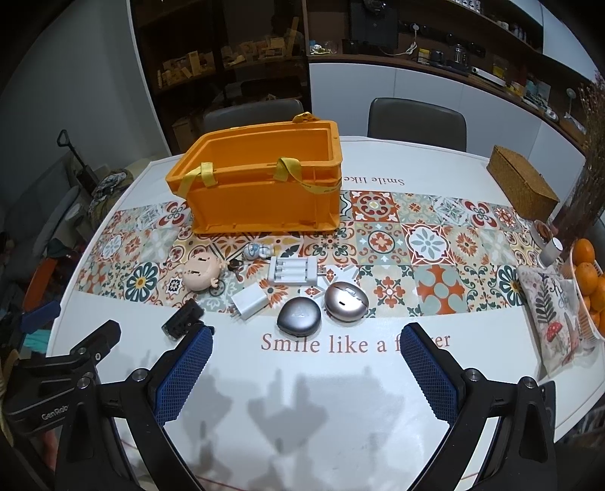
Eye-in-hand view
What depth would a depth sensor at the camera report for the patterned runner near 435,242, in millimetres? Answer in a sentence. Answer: In camera coordinates, the patterned runner near 435,242 has a depth of 394 mm.
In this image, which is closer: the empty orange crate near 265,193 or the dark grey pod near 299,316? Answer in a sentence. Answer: Of the dark grey pod near 299,316 and the empty orange crate near 265,193, the one nearer the lens is the dark grey pod.
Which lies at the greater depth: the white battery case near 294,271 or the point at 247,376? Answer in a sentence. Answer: Of the white battery case near 294,271 and the point at 247,376, the camera is farther from the white battery case near 294,271.
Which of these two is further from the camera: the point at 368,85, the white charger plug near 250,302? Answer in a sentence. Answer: Comparing the white charger plug near 250,302 and the point at 368,85, the more distant object is the point at 368,85.
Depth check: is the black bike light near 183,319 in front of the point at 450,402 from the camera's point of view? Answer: No
